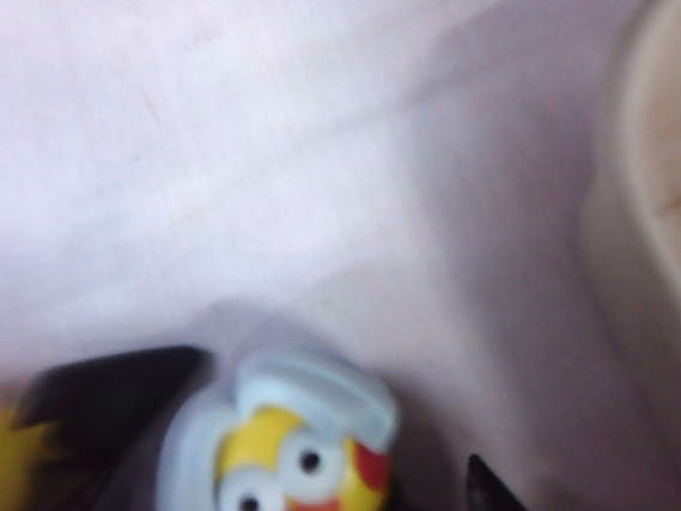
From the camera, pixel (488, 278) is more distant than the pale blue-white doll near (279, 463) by 0.029 metres.
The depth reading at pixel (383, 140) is 0.128 metres.
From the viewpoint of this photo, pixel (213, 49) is 0.132 metres away.
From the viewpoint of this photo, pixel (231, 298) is 0.118 metres away.
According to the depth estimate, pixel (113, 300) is 0.117 metres from the camera.
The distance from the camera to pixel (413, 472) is 0.111 metres.
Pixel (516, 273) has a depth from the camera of 0.121 metres.
